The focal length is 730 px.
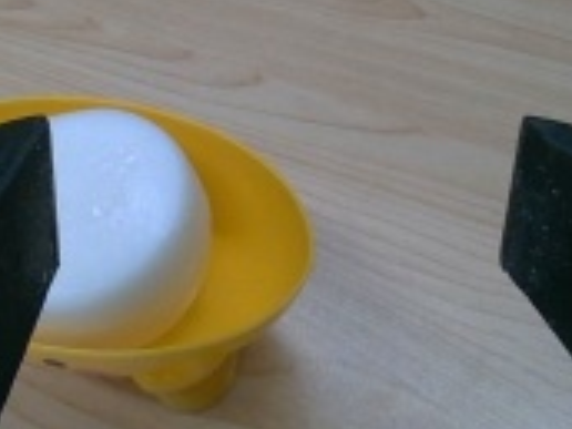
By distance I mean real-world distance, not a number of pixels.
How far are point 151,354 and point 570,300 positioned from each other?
0.324 feet

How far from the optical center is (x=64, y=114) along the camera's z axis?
0.197 m

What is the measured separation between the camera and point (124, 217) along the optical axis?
0.175m

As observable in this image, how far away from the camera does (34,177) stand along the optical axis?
0.296ft

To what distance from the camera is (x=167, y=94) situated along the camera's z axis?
283mm

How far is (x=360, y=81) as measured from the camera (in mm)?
285

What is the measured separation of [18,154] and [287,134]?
18.8 centimetres

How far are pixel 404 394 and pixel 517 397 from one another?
0.103 ft

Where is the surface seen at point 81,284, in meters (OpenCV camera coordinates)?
(-0.048, 0.016, 0.167)

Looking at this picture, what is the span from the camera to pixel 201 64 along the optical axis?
292 millimetres

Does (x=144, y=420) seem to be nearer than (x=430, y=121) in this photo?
Yes

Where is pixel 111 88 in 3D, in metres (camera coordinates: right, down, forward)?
(-0.071, -0.051, 0.286)

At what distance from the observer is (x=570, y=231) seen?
0.092 metres

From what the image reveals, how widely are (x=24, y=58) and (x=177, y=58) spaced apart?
0.067 m

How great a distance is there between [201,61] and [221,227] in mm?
114

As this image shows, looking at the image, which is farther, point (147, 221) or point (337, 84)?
point (337, 84)

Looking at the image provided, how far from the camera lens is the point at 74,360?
167 mm

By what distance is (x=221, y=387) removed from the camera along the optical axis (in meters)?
0.212

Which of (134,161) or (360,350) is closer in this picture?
(134,161)

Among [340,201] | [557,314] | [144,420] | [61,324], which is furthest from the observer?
[340,201]

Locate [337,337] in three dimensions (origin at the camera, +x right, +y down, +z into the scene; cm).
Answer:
(1.5, 3.7, 22.6)

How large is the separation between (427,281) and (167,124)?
0.096m

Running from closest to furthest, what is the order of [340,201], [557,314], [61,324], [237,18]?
[557,314] → [61,324] → [340,201] → [237,18]
